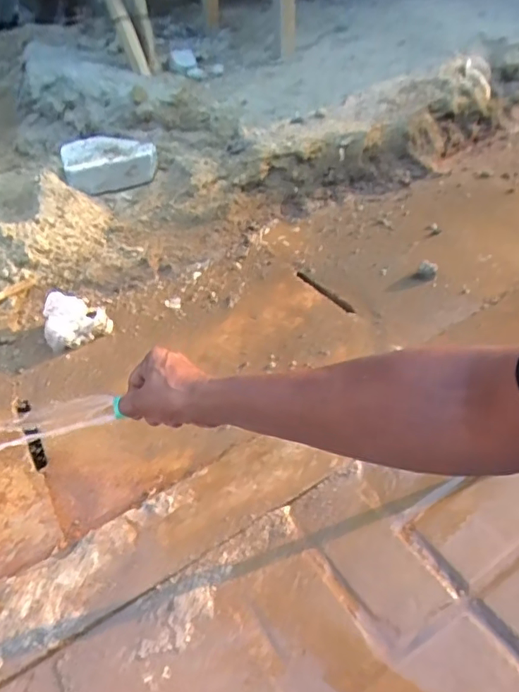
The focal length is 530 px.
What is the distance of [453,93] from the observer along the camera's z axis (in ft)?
3.775

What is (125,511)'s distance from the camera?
0.737 m

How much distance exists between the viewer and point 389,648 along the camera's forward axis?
563 millimetres

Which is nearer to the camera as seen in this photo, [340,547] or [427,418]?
[427,418]

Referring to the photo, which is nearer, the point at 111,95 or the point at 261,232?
the point at 261,232

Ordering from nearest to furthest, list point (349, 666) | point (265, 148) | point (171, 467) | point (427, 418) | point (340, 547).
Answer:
1. point (427, 418)
2. point (349, 666)
3. point (340, 547)
4. point (171, 467)
5. point (265, 148)

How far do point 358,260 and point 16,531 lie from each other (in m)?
0.778

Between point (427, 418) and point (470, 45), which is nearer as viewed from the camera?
point (427, 418)

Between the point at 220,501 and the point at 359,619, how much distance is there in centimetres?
22.3

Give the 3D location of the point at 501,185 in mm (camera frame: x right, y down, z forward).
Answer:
(531, -353, 1176)

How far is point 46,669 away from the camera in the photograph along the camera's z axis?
1.907 ft

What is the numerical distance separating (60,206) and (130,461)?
0.616 m

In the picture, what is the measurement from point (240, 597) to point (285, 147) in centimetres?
99.3

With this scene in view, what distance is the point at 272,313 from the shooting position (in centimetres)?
100.1

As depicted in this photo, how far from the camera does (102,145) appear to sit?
125.7 cm

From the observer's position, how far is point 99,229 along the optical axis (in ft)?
3.806

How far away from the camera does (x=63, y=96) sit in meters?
1.412

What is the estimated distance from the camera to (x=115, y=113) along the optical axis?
4.590ft

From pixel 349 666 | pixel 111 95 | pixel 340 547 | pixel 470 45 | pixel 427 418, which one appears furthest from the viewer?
pixel 111 95

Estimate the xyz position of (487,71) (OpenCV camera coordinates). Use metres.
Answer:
(0.479, -0.577, 1.124)

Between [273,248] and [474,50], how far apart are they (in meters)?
0.563

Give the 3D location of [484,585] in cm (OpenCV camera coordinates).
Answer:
(24.9, 26.7, 59.4)

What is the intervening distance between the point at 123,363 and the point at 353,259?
50.7 cm
